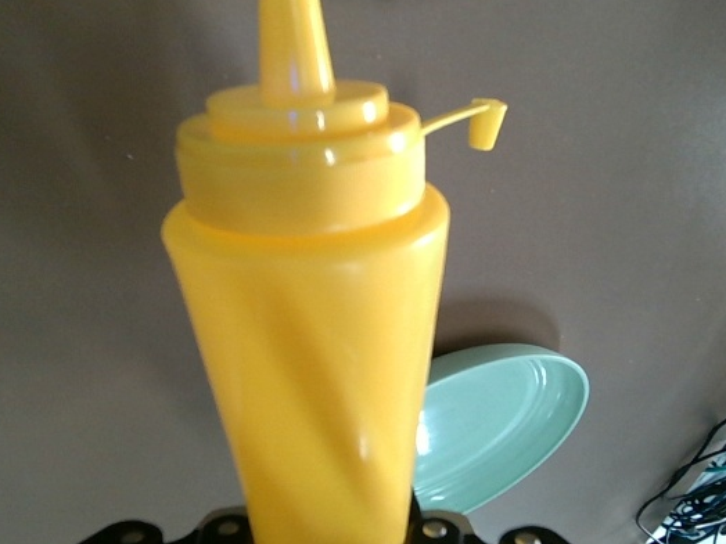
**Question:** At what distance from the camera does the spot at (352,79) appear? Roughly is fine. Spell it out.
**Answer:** eighteen centimetres

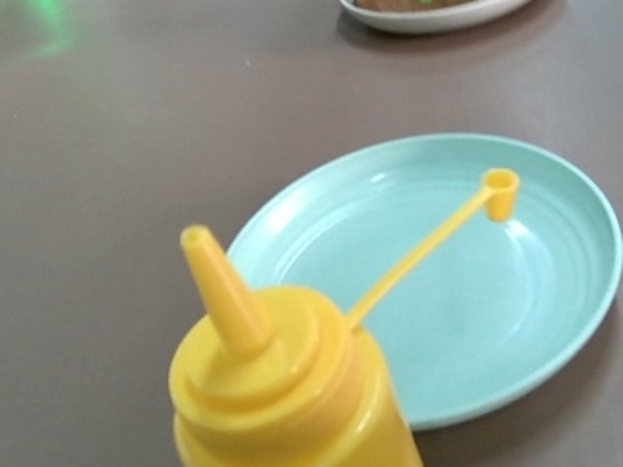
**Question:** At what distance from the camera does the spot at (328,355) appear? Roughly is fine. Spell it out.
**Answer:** fourteen centimetres

